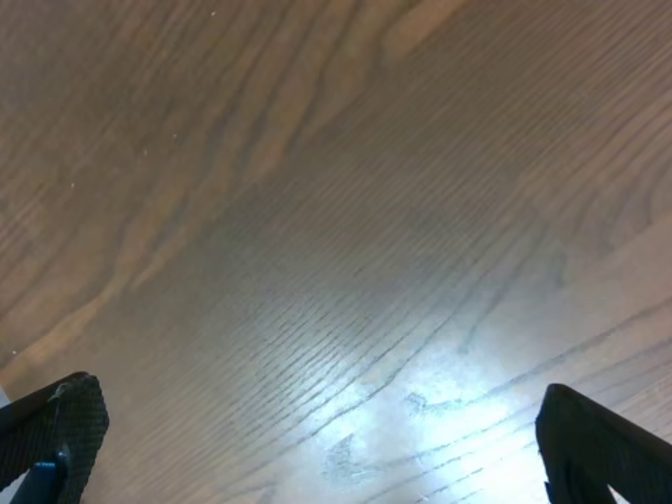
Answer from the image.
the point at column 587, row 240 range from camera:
298 millimeters
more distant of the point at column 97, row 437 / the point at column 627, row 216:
the point at column 627, row 216
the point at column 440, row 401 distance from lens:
326 millimeters
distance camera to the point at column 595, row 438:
77 millimeters
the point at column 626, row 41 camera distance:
270 millimeters
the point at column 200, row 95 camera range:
278 millimeters
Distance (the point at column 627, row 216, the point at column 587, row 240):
28 millimeters
